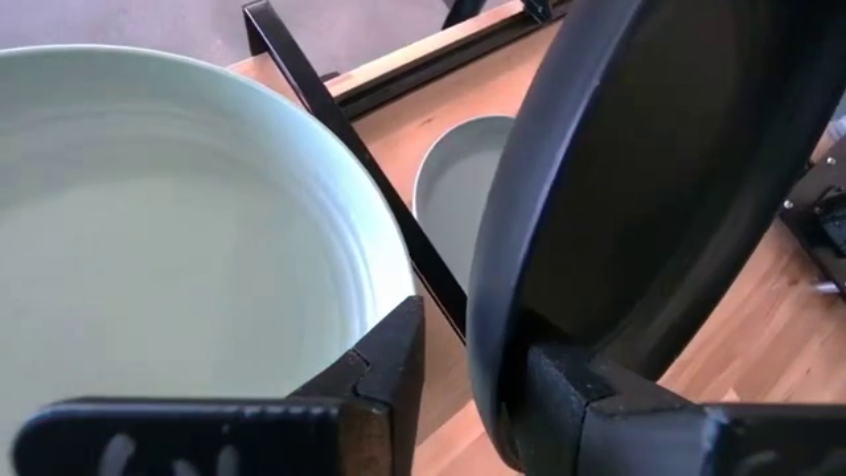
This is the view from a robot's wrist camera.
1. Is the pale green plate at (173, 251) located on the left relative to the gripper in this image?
yes
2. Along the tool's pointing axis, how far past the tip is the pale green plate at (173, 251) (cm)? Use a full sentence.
Moving straight along its axis, the tool tip reaches the level of the pale green plate at (173, 251) after 5.4 cm.
